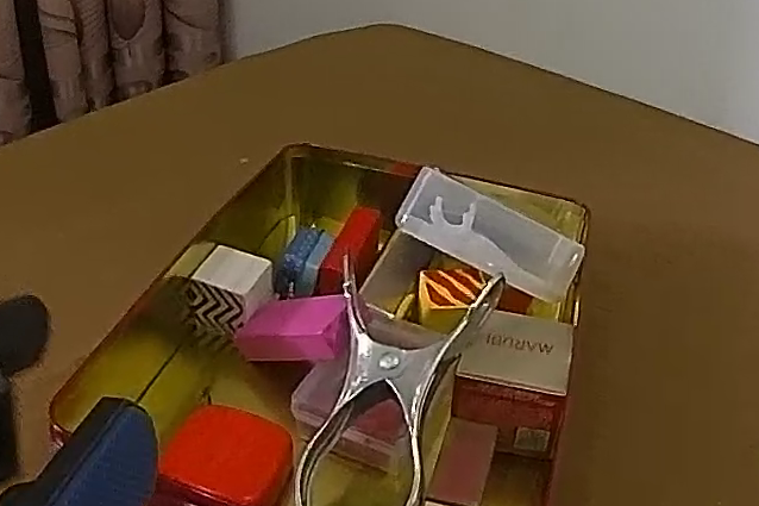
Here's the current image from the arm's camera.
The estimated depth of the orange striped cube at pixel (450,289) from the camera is 13.2in.
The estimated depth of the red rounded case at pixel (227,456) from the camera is 9.8in.
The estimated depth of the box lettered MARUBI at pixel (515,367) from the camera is 11.1in.
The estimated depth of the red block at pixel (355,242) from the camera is 14.0in.
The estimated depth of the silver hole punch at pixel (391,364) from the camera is 10.2in.
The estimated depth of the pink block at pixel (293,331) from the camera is 11.6in.
